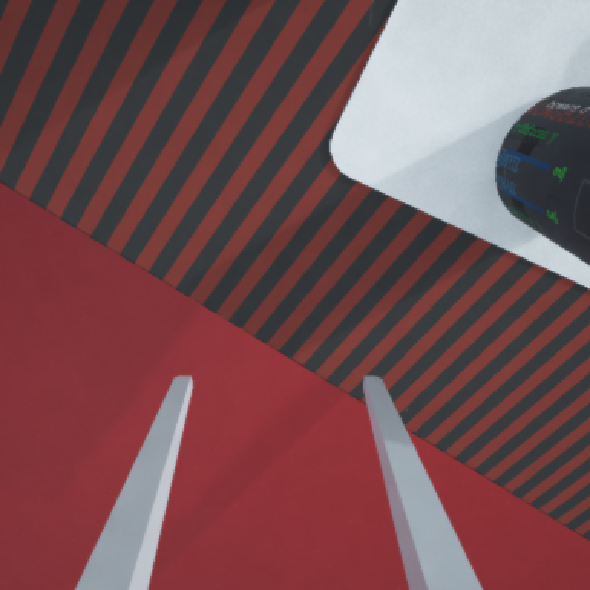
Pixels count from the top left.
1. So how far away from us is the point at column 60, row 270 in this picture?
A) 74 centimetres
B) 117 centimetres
B) 117 centimetres
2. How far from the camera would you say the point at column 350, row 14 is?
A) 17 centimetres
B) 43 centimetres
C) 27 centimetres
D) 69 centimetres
A) 17 centimetres
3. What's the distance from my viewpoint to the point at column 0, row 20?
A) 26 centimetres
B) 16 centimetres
B) 16 centimetres
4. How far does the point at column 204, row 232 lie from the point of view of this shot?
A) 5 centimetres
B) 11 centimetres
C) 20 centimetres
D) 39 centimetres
C) 20 centimetres
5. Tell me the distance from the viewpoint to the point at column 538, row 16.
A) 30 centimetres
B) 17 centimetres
B) 17 centimetres
